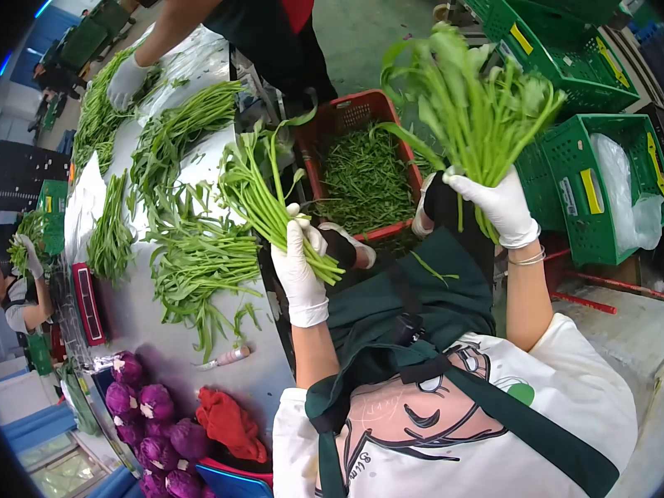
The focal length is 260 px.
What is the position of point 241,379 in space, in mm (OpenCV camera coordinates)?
(-200, 279, 474)

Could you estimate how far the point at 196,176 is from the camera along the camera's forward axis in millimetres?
473

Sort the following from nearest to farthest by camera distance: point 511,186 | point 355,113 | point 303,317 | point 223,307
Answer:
point 511,186 < point 303,317 < point 223,307 < point 355,113

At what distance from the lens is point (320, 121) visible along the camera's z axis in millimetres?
1056

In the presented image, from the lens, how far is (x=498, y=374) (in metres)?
0.188

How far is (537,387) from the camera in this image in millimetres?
146

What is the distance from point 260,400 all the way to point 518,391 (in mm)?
479

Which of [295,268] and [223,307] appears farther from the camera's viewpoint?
[223,307]

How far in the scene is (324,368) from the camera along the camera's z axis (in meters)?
0.339

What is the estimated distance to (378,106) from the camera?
3.470ft

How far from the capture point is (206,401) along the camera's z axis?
0.457 meters

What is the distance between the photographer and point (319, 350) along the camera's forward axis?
0.334 meters

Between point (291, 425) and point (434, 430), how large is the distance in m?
0.198

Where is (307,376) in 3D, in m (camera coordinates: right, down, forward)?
(-0.038, 0.183, 0.336)

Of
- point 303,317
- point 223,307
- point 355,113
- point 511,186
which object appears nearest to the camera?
point 511,186

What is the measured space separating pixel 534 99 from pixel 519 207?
0.127 meters

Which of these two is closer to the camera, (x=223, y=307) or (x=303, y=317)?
(x=303, y=317)

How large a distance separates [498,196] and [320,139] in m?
1.011

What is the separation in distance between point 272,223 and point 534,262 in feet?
1.097

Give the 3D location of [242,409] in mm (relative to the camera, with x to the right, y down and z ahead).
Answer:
(-209, 360, 470)

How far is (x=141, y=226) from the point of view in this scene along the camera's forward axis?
525mm

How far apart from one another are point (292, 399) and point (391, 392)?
0.165m
